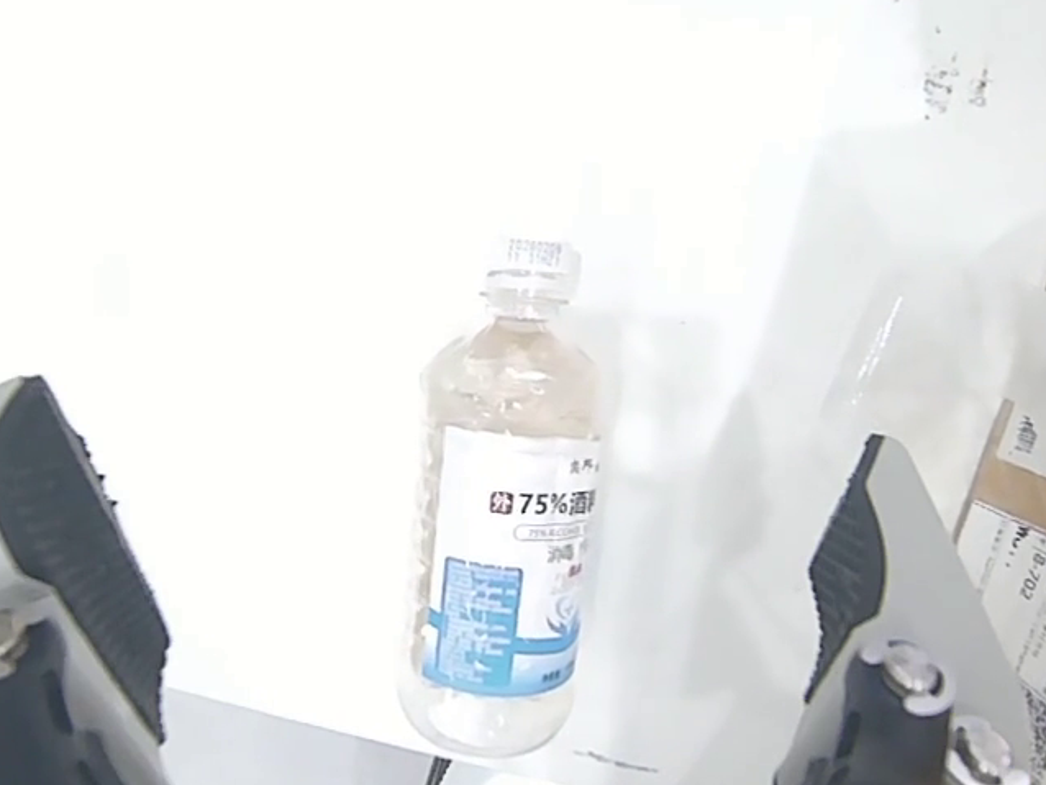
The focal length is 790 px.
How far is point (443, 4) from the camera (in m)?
0.289
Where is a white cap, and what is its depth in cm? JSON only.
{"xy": [522, 263], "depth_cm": 26.1}
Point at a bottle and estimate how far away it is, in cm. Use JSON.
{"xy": [507, 503], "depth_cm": 25.5}
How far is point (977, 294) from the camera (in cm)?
29.3
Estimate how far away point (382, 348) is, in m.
0.314
